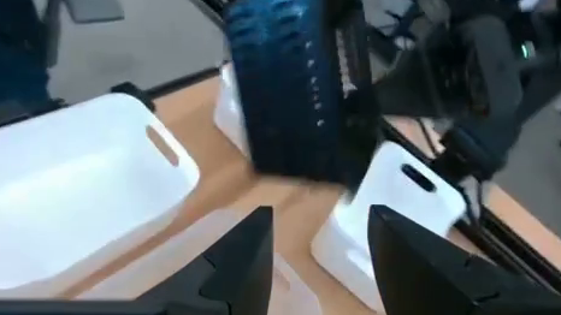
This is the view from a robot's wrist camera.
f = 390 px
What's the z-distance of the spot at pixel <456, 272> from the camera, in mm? 66 mm
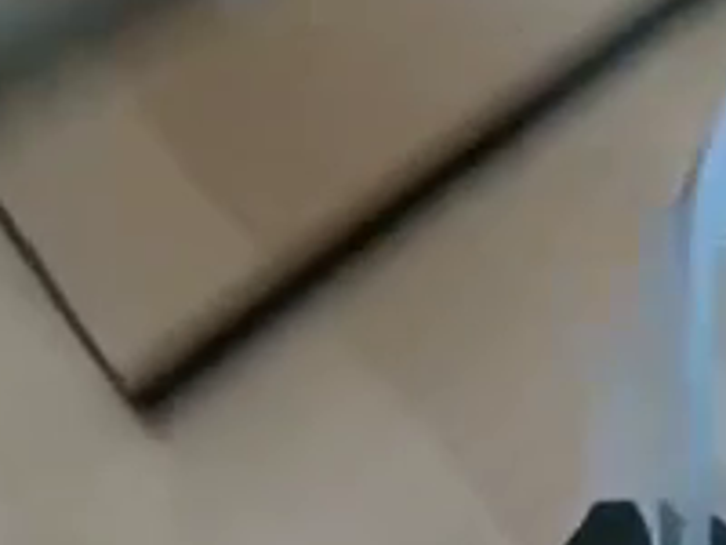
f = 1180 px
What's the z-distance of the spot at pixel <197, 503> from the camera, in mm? 250 mm
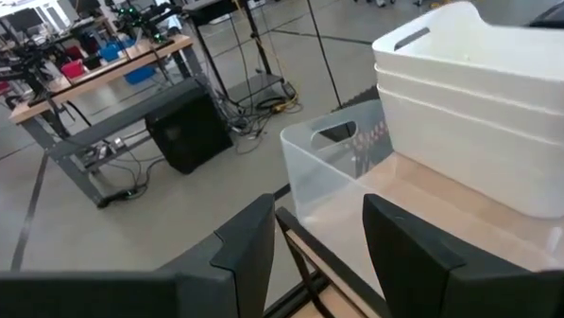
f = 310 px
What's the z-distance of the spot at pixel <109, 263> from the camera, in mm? 1828 mm
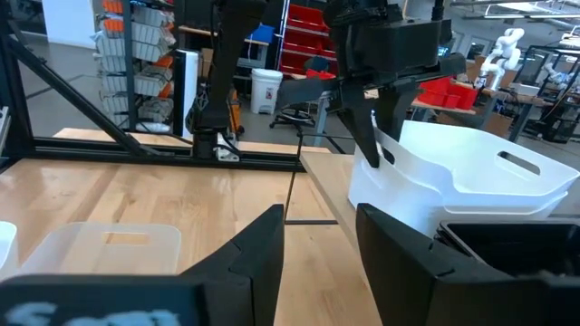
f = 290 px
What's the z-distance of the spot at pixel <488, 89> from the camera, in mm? 2906 mm
